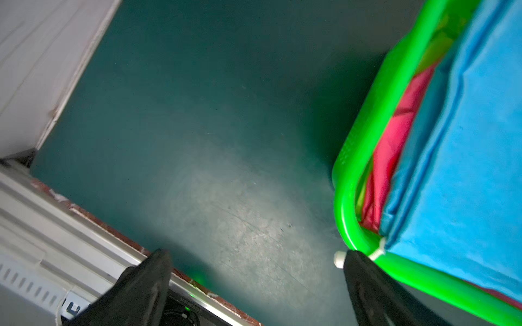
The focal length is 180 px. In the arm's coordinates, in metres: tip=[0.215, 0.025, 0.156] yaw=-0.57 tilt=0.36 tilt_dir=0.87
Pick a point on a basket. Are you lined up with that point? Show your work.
Basket: at (353, 174)
Going straight down, the gripper lands at: (253, 186)
Error right in the picture: about 0.075 m
Error up in the picture: about 0.034 m
Picture right, in the arm's axes = (cos(yaw), sin(yaw)) = (cos(-0.57), sin(-0.57)) = (0.842, -0.540)
Picture up, in the arm's axes = (-sin(yaw), cos(yaw)) = (0.540, 0.842)
Move = error right * picture right + error up * picture up = 0.075 * (0.842, -0.540) + 0.034 * (0.540, 0.842) = (0.082, -0.012) m
Target = tip + move = (0.215, 0.025) + (0.082, -0.012) = (0.297, 0.013) m
Distance to move = sqrt(0.082^2 + (-0.012)^2) = 0.083 m
Lined up (within 0.02 m)? 0.083 >= 0.02, so no
